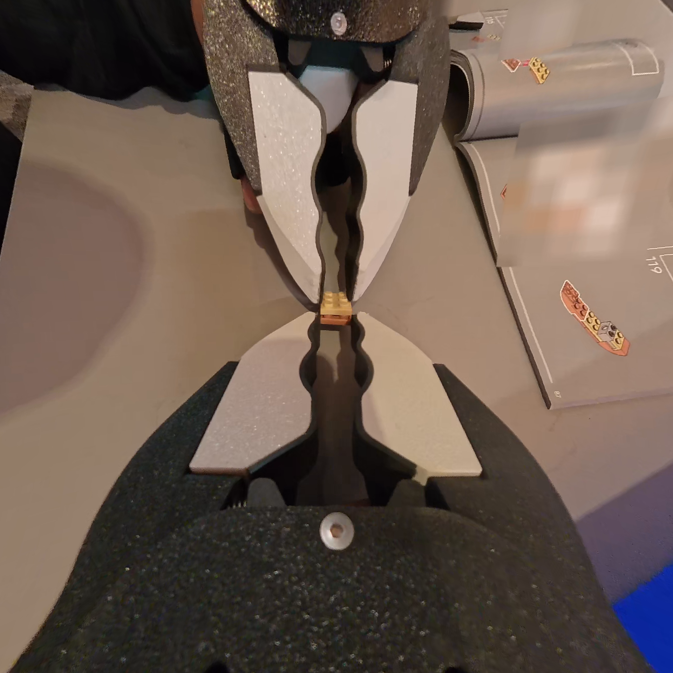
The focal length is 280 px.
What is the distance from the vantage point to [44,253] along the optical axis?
176 millimetres

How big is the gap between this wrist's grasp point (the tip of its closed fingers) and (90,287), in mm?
151

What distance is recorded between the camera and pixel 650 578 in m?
0.13

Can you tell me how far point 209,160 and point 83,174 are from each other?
86mm

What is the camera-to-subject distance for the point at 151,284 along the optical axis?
17.1cm

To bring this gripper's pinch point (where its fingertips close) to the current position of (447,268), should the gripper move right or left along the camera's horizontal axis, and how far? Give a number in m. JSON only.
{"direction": "right", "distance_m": 0.070}

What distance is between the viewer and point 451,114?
0.719 ft

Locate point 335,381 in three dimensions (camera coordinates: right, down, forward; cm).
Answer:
(0.0, 2.5, 15.4)

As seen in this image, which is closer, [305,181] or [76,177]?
[305,181]

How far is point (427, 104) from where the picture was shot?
11.8 cm

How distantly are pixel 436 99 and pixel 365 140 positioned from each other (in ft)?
0.11

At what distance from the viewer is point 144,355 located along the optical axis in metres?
0.16

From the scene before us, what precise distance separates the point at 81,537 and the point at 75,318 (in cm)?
11.3

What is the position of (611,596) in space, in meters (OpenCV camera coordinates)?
(0.122, 0.115, 0.125)

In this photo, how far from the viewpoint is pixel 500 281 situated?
175 mm

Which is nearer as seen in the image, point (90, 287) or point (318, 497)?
point (318, 497)

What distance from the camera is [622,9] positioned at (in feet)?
0.87

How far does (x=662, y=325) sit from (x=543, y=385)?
0.09m

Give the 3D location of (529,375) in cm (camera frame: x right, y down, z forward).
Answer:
(10.7, 2.2, 15.6)

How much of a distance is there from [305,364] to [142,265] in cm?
14.5

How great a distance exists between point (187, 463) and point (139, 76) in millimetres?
297

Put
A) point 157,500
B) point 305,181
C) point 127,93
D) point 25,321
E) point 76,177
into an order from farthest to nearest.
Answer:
1. point 127,93
2. point 76,177
3. point 25,321
4. point 305,181
5. point 157,500

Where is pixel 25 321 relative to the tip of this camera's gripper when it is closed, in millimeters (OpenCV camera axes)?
(-178, 1, 18)

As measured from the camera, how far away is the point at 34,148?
20.3 centimetres

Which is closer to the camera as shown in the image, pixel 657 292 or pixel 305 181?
pixel 305 181

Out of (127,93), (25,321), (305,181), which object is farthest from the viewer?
(127,93)

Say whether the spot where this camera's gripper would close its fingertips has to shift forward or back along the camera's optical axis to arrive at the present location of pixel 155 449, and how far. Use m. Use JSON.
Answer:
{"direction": "back", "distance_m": 0.077}
